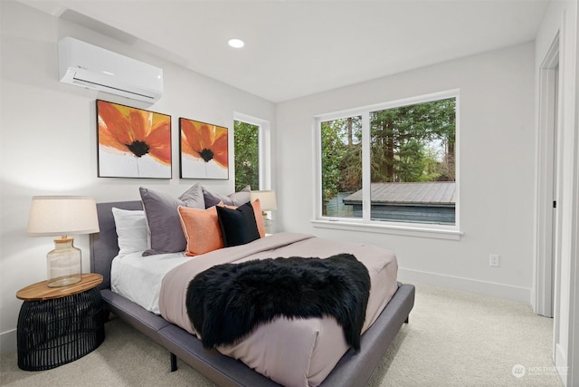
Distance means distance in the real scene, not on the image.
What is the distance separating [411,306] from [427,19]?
2386mm

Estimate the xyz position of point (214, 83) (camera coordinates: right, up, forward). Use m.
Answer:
(-0.96, 1.42, 3.51)

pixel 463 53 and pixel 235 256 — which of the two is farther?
pixel 463 53

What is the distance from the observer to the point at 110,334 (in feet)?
7.14

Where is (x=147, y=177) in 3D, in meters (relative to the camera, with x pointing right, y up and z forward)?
(-1.47, 0.17, 2.79)

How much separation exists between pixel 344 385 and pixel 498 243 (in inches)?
102

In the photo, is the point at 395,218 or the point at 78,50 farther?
the point at 395,218

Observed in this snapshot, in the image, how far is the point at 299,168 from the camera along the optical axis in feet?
14.1

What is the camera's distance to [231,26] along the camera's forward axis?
2.37 metres

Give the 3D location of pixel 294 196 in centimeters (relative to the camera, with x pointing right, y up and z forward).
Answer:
(8, -4, 438)

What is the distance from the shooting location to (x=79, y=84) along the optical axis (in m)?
2.30

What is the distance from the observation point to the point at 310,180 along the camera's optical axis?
4.22 metres

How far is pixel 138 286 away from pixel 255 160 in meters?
2.77

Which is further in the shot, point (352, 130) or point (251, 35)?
point (352, 130)

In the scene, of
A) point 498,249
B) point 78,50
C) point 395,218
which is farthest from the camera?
point 395,218

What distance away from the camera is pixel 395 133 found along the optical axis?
3600 mm

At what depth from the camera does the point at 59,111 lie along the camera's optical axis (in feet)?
7.31

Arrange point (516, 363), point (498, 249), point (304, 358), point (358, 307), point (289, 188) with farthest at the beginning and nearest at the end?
1. point (289, 188)
2. point (498, 249)
3. point (516, 363)
4. point (358, 307)
5. point (304, 358)

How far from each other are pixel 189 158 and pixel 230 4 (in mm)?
1676

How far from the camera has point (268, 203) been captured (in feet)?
12.3

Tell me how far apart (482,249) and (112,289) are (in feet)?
11.9

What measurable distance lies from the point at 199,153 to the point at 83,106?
1193 millimetres

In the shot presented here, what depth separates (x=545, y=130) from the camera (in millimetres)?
2416
